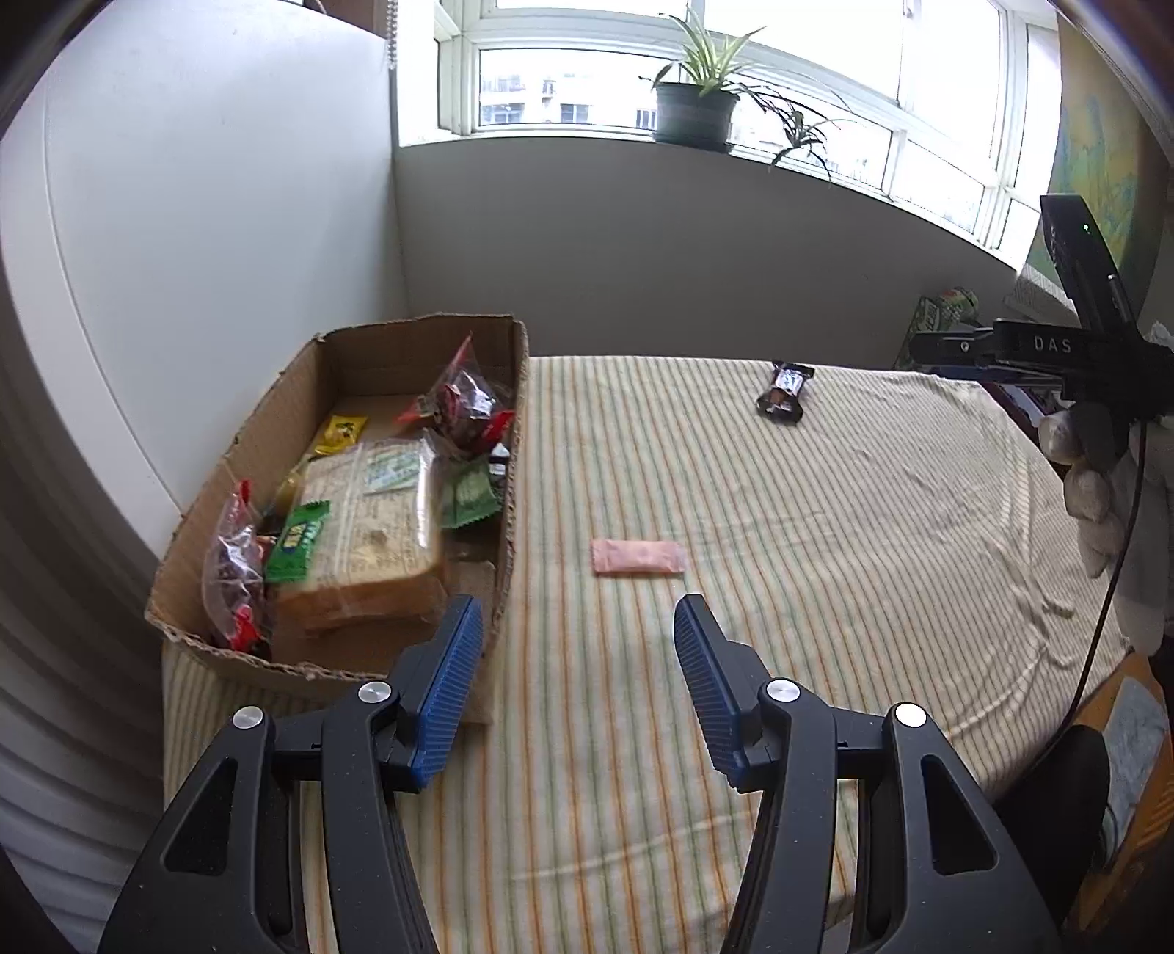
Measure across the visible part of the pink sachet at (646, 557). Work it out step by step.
True span: about 5.3 cm
Endpoints: (591, 557), (686, 557)
Apparent span = 686 - 591 = 95 px
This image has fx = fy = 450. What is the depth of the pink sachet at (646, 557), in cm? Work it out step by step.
Depth = focal length * true span / apparent span = 450 * 5.3 / 95 = 25.1 cm
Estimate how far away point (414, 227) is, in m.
0.63
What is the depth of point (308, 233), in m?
0.34
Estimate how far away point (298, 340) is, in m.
0.35
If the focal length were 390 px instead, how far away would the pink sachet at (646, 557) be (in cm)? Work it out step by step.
Depth = focal length * true span / apparent span = 390 * 5.3 / 95 = 21.8 cm
